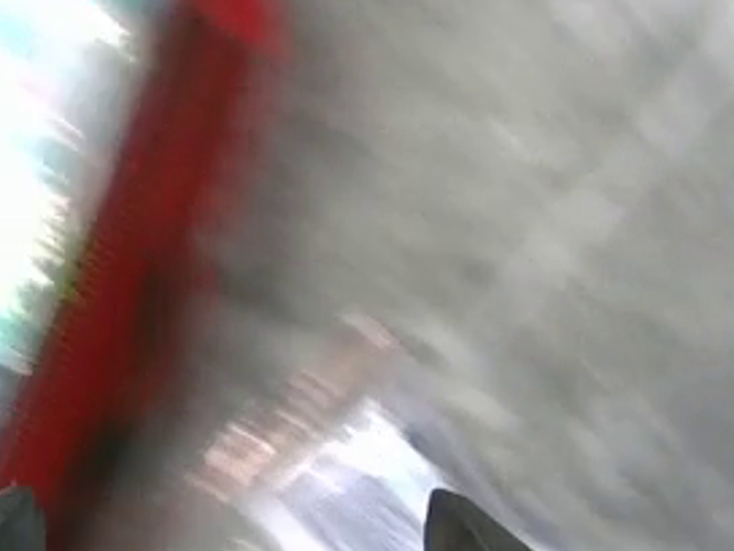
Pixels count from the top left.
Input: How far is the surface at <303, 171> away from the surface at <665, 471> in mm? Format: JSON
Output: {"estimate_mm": 110}
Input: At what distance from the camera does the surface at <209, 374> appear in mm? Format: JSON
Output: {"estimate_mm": 258}
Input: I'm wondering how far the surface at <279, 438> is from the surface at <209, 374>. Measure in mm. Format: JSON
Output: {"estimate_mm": 23}
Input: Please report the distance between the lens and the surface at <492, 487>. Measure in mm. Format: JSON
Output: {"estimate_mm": 254}
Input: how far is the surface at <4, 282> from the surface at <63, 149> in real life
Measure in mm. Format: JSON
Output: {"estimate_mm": 31}
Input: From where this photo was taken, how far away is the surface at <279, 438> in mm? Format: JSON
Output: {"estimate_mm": 257}
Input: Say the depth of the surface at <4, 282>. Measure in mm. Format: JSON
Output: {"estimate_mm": 226}
